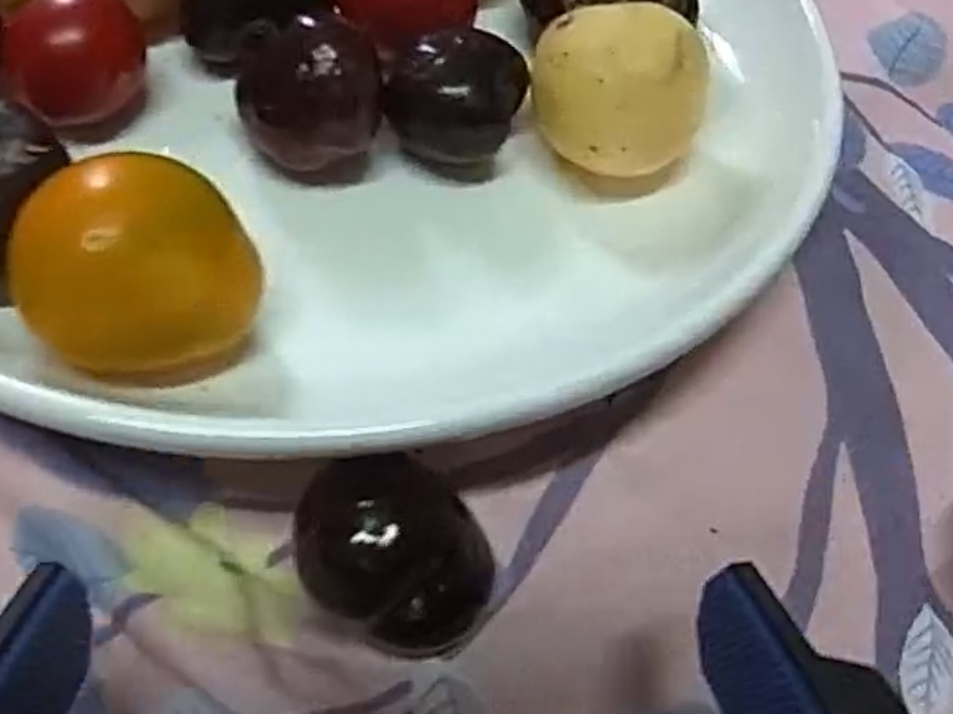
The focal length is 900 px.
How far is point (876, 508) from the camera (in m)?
0.159
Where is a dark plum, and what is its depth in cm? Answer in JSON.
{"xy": [393, 554], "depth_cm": 12.4}
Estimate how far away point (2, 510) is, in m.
0.146
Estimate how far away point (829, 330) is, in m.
0.183
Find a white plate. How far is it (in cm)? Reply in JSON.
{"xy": [742, 293], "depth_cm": 14.3}
